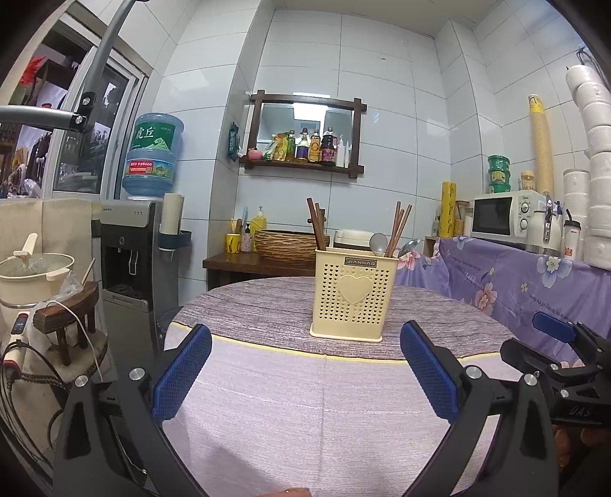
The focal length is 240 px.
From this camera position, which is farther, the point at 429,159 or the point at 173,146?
the point at 429,159

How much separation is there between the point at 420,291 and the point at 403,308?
0.200 meters

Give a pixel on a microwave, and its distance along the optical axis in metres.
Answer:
(504, 220), 0.810 metres

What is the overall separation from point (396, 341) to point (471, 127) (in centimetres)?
153.9

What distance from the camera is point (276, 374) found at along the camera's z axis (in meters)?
0.279

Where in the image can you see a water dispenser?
(132, 268)

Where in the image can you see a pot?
(34, 275)

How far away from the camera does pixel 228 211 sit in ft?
4.315

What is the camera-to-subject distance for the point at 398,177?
1.417 meters

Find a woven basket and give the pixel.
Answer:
[288,243]

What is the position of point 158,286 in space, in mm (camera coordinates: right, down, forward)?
(-646, 130, 872)

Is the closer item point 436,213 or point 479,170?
point 479,170

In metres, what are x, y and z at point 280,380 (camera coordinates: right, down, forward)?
(-0.032, 0.157, 0.267)

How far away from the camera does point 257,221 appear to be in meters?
1.364

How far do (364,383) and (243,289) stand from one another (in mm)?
444

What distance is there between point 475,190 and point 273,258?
4.194 ft

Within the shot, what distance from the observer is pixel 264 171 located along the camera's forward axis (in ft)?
4.603

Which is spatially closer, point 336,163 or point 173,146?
point 173,146

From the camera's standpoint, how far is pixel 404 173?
1.413 meters

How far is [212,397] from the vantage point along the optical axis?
21.6 centimetres

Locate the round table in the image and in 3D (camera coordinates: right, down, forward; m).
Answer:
(298,401), at (-0.009, 0.164, 0.230)

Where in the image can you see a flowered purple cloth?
[535, 283]

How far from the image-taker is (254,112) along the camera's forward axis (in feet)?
4.318
